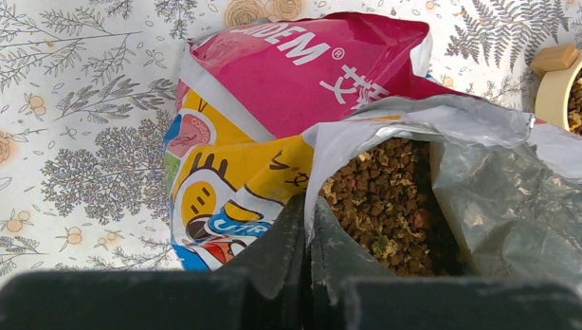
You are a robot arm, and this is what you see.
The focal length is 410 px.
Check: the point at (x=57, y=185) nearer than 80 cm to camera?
yep
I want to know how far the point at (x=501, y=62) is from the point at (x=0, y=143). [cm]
48.2 cm
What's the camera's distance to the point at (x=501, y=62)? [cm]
42.1 cm
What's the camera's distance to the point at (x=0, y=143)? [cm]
34.9 cm
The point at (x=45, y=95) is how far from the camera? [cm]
35.1 cm
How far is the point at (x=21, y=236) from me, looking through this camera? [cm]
36.0 cm
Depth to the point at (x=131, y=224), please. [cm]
37.4 cm
